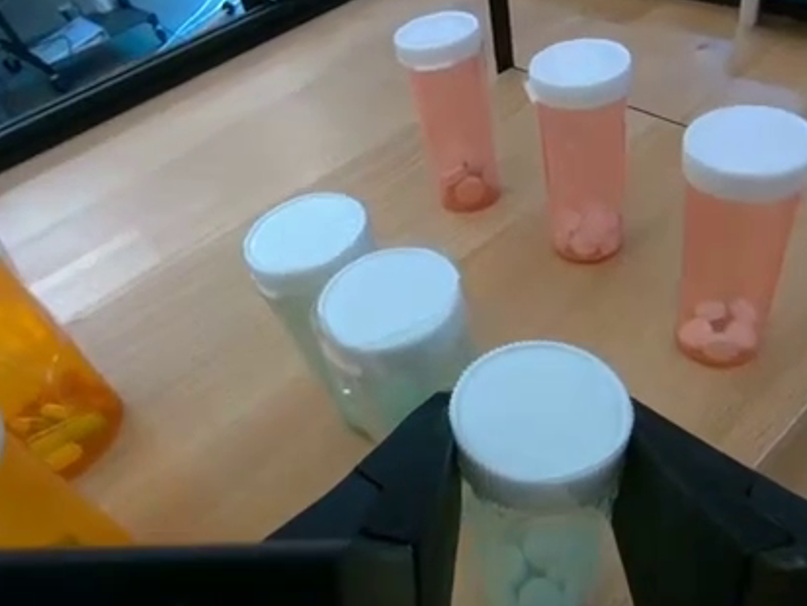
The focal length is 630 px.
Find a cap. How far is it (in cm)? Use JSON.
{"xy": [583, 67], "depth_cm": 16.2}
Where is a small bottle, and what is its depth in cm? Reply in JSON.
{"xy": [749, 143], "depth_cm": 12.8}
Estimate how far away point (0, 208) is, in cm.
37.9
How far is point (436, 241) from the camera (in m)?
0.220
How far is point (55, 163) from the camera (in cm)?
40.8
